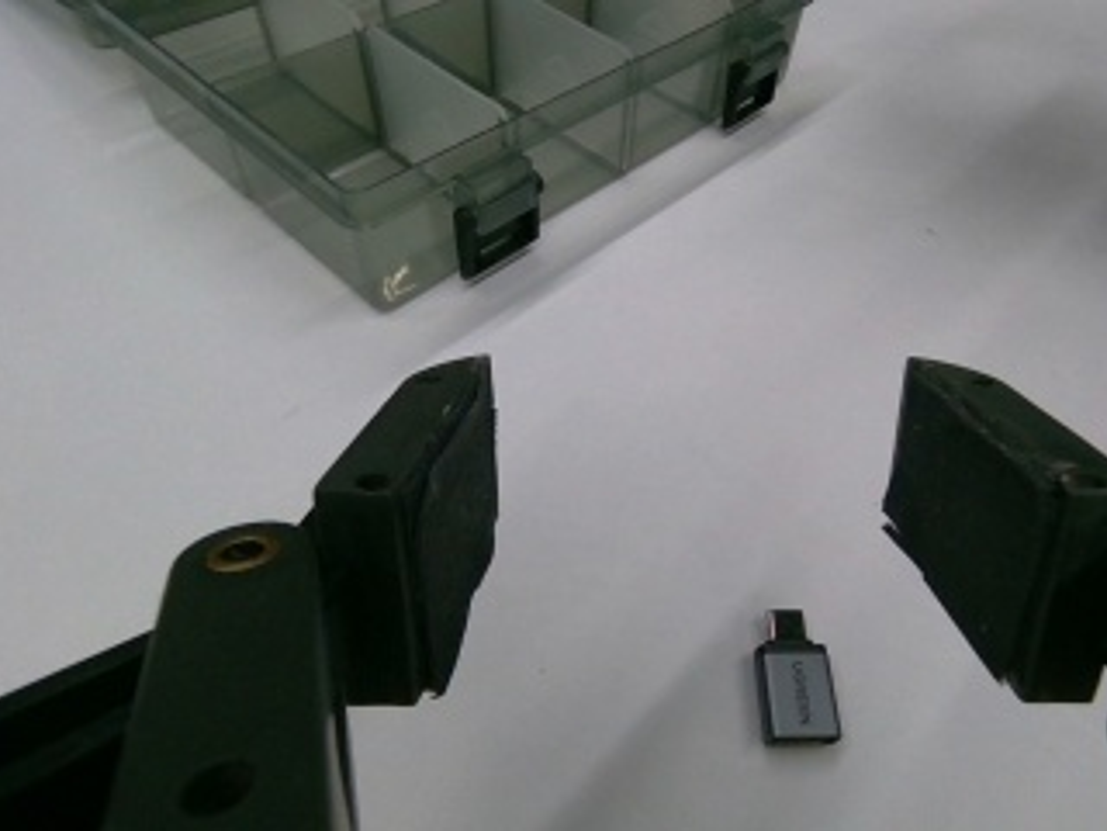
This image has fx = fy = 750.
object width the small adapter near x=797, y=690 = 1.5cm
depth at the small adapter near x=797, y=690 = 14.8cm
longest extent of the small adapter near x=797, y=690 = 2.6cm
